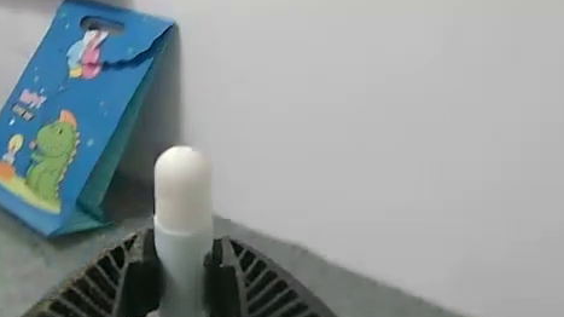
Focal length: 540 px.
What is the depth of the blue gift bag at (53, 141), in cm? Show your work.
Physical size ≈ 25.7 cm
Endpoints: (26, 222), (100, 4)
Size in pixels = √((100 - 26)² + (222 - 4)²) = 230 px
Depth = focal length · physical size / size in pixels = 540 · 25.7 / 230 = 60.3 cm
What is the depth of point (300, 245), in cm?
56.7
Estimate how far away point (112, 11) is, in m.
0.617
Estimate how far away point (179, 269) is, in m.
0.120
